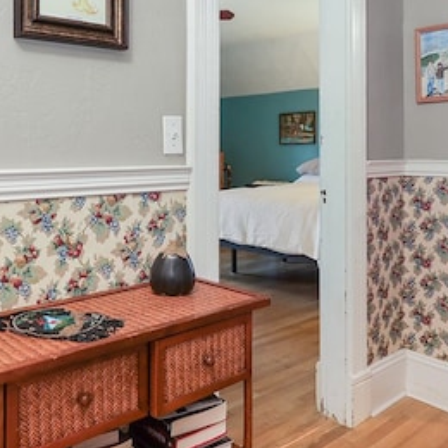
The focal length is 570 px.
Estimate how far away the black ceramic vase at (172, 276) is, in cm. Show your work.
Opposite edges: (149, 274), (195, 274)
Physical size ≈ 13.0 cm
Size in the image = 195 − 149 = 46 px
Depth = focal length × physical size ÷ size in the image = 570 × 13.0 ÷ 46 = 161.1 cm
